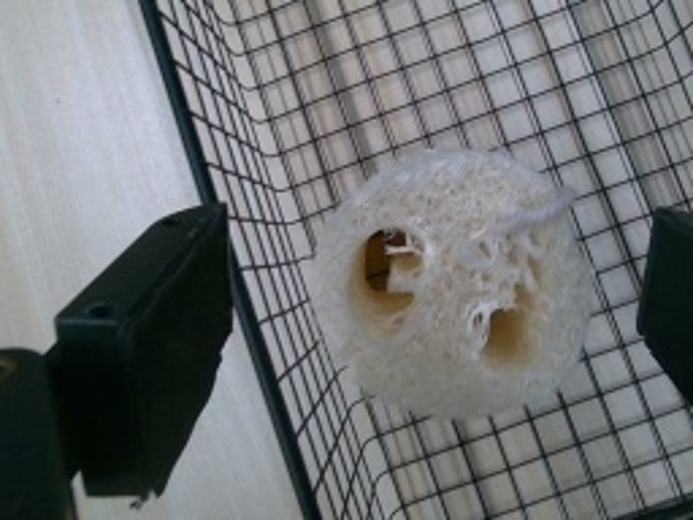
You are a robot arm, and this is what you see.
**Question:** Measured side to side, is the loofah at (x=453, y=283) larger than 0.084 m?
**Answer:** nope

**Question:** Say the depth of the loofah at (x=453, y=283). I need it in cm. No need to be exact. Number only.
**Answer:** 13

